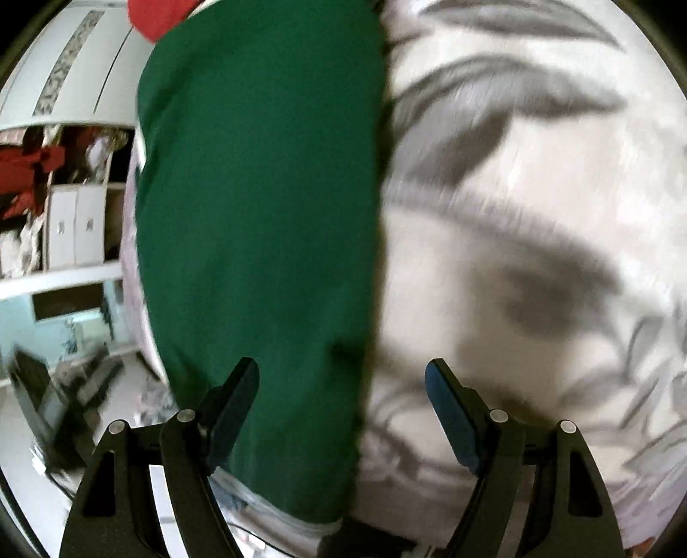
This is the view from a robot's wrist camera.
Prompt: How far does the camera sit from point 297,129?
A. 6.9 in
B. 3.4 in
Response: A

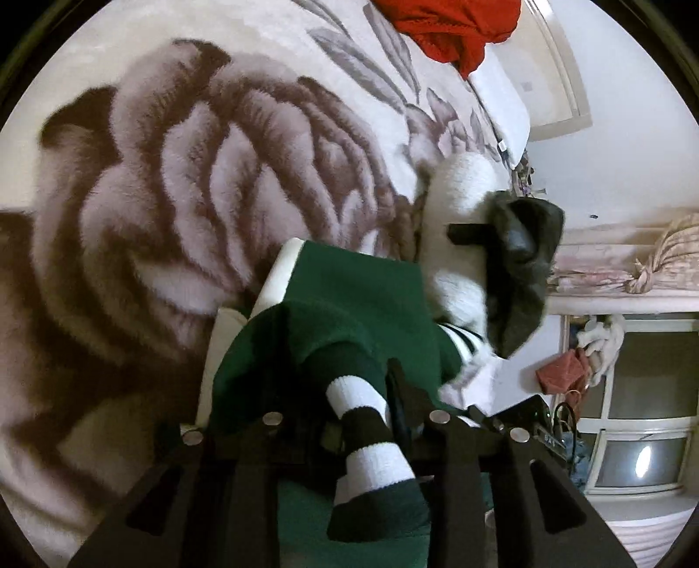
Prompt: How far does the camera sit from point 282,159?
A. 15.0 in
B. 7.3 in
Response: B

